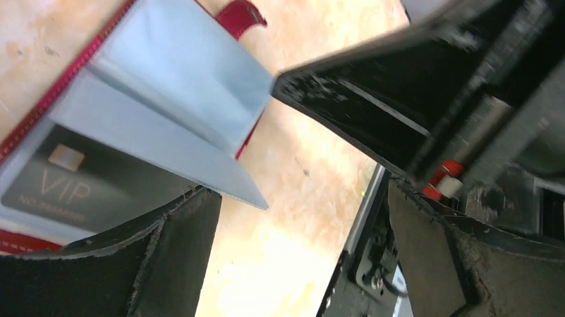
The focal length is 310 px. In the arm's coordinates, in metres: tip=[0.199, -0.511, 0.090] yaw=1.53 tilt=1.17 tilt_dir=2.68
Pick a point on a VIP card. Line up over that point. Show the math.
VIP card: at (77, 183)
Where the gripper would land: (225, 187)
Offset right in the picture ≈ -0.083 m
Offset up in the picture ≈ 0.002 m
Picture right, in the arm's axes = (cos(yaw), sin(yaw)) = (cos(1.53), sin(1.53)) = (0.041, 0.999)
Picture up, in the arm's axes = (-sin(yaw), cos(yaw)) = (-0.999, 0.041)
Move = offset right × picture right + offset up × picture up = -0.083 × (0.041, 0.999) + 0.002 × (-0.999, 0.041) = (-0.005, -0.083) m
Goal = tip + move = (0.199, -0.511) + (-0.005, -0.083) = (0.194, -0.594) m
Length of the move = √((-0.005)² + (-0.083)²) = 0.083 m
Already lined up (within 0.02 m)? 0.083 ≥ 0.02, so no
